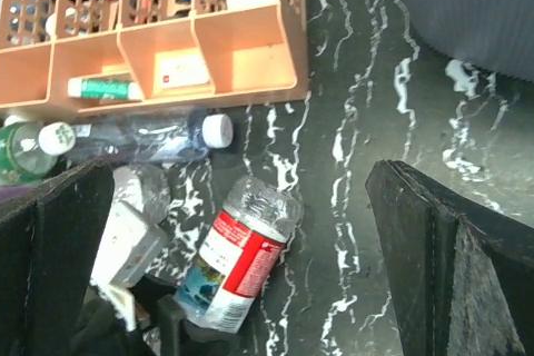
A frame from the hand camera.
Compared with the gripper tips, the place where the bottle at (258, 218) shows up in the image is lower.
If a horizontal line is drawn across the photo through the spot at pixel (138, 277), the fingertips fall above it.
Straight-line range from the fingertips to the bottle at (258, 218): 25.7cm.
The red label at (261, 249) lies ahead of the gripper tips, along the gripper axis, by 8.3cm.
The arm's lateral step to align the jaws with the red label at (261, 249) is 0.5cm to the right.
